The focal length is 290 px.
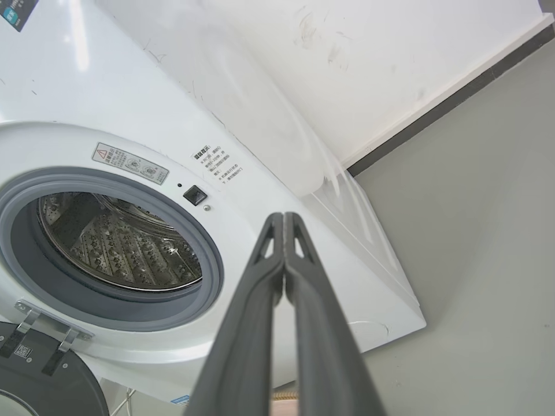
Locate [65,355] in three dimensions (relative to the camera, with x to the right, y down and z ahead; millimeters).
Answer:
(-384, 268, 507)

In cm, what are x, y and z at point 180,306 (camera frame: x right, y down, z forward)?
(-18.0, 18.2, 52.9)

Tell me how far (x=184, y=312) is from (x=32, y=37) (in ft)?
1.417

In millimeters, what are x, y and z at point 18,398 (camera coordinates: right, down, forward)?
(-421, 310, 441)

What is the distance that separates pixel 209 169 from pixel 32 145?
0.676 feet

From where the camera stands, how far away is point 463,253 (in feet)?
1.900

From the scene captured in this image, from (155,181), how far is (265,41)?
2.048 feet

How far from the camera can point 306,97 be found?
2.852ft

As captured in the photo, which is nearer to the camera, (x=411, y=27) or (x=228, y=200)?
(x=228, y=200)

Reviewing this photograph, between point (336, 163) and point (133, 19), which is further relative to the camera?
point (336, 163)

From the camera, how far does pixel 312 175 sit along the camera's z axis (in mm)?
471

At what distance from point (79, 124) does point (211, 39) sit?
11.47 inches

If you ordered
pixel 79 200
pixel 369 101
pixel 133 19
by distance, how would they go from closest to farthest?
1. pixel 133 19
2. pixel 79 200
3. pixel 369 101

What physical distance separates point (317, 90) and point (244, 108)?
21.50 inches

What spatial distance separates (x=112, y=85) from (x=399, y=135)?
871mm

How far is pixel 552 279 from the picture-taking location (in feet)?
1.456

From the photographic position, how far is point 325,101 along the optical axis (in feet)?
2.874

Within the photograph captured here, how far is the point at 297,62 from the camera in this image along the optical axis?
0.813 meters

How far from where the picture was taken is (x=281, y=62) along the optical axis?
813 mm

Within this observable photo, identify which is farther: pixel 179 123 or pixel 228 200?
pixel 228 200

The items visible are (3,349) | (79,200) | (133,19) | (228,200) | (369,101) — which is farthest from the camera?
(369,101)

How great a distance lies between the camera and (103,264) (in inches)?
27.64

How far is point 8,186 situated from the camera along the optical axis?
0.351 m
